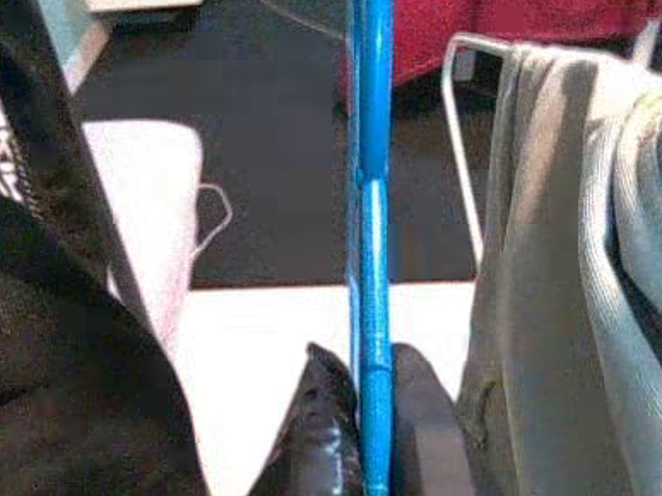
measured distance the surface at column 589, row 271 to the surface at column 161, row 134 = 95.2 cm
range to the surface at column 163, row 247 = 88.0 cm
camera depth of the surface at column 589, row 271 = 14.2 cm
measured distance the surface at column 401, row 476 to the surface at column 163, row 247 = 83.8 cm
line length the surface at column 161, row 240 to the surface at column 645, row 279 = 80.1 cm
